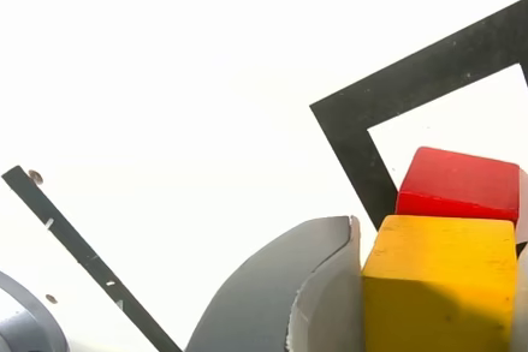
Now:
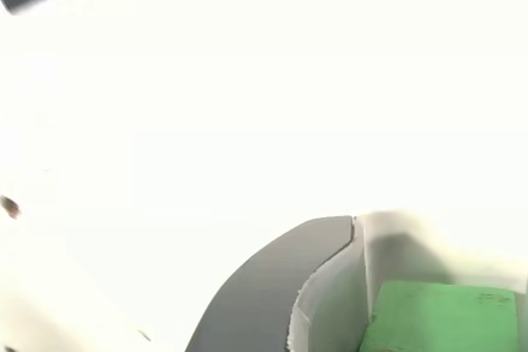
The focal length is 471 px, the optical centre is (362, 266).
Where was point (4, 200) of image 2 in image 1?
out of view
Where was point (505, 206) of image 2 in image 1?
out of view
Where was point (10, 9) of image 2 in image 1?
out of view
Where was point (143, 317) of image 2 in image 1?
out of view
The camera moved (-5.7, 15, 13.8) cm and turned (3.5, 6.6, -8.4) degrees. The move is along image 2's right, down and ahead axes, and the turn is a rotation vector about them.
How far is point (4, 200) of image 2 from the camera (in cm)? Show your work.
In image 1: out of view, so can't triangulate
Depth ≈ 20.6 cm
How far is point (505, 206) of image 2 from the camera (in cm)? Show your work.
In image 1: out of view, so can't triangulate
Depth ≈ 15.1 cm
